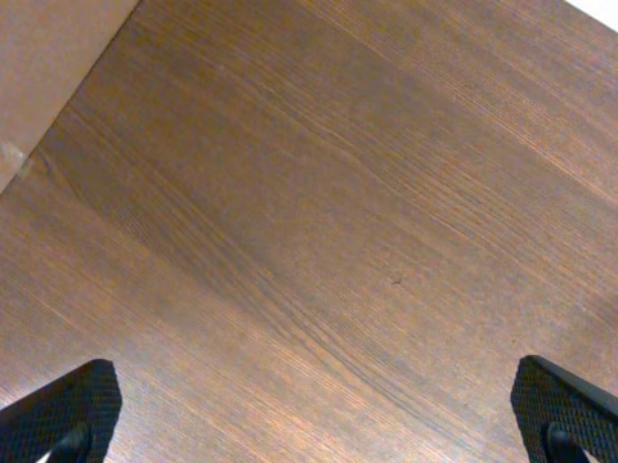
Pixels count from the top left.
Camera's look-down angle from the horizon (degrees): 84°
